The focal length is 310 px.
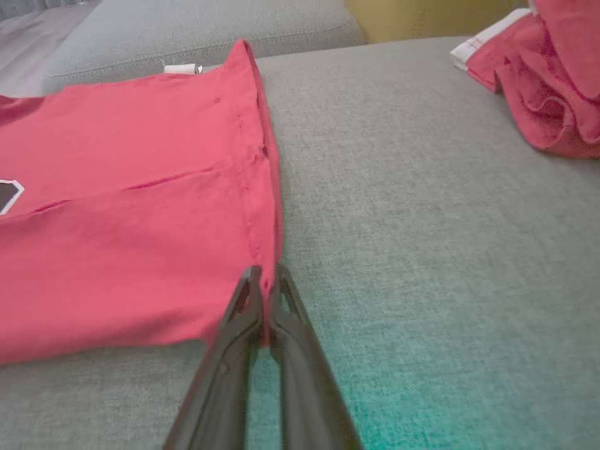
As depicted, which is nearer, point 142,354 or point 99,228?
point 142,354

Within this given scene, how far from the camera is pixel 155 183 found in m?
0.148

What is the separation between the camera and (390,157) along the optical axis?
172 millimetres

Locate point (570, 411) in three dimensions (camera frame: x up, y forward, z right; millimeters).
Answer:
(-56, 94, 82)

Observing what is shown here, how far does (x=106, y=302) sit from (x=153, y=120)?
5.53 inches

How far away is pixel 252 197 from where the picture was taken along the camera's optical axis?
5.37 inches

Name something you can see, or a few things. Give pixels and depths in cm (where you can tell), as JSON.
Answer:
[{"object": "jersey", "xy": [80, 269], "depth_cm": 11.4}, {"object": "tag", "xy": [182, 67]}, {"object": "cushion", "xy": [424, 219], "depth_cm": 14.2}, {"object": "crumpled red cloth", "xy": [580, 80], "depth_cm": 16.8}]

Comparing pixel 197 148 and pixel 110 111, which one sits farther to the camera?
pixel 110 111

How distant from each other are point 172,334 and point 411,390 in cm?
8.0

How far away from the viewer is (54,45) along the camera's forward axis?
179.0cm

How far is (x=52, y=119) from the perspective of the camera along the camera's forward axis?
0.210 meters

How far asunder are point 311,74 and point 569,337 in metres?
0.231

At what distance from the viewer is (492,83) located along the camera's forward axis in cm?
22.7

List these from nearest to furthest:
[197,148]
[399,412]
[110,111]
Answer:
[399,412] → [197,148] → [110,111]

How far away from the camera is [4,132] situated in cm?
20.2

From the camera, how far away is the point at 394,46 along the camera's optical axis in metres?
0.309

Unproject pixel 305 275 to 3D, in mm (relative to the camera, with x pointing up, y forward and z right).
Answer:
(-20, 121, 2)

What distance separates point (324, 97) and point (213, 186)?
0.387 ft
